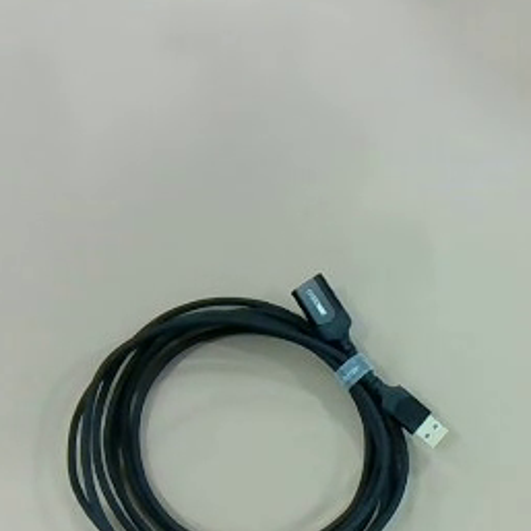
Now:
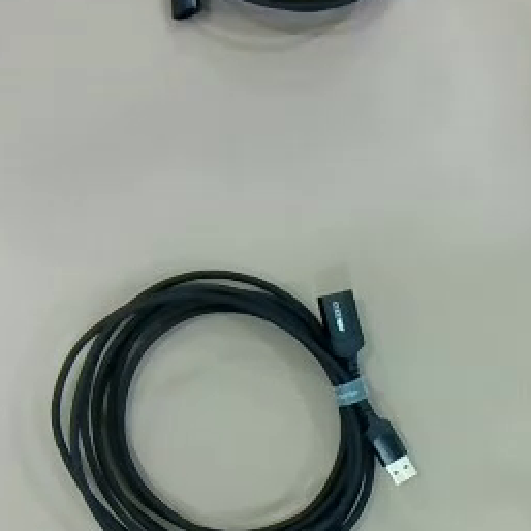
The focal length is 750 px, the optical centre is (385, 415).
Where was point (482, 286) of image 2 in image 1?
[456, 237]
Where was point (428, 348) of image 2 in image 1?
[423, 311]
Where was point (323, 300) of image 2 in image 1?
[297, 292]
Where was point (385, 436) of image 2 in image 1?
[402, 402]
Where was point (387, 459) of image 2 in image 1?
[413, 425]
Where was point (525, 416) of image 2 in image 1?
out of view
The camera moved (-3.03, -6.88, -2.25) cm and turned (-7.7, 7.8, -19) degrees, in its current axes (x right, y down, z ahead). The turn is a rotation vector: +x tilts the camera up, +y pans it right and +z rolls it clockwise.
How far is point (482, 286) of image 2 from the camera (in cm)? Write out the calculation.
In image 1: (456, 237)
Lens distortion: small
Without the rotation = (456, 237) rotated by (7.7, -7.8, 19) degrees = (429, 148)
Shift in y = 148 - 286 = -138 px
Pixels from centre = 148 - 415 = -267 px
Depth = (focal length * move down - pixels from centre * move ahead) / shift = (750 * (-6.88) - (-267) * (-2.25)) / (-138) = (-5160 - 600.75) / (-138) = -5760.75 / (-138) = 41.7 cm
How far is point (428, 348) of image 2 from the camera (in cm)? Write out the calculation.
In image 1: (423, 311)
Lens distortion: small
Without the rotation = (423, 311) rotated by (7.7, -7.8, 19) degrees = (372, 209)
Shift in y = 209 - 348 = -139 px
Pixels from centre = 209 - 415 = -206 px
Depth = (focal length * move down - pixels from centre * move ahead) / shift = (750 * (-6.88) - (-206) * (-2.25)) / (-139) = (-5160 - 463.5) / (-139) = -5623.5 / (-139) = 40.5 cm
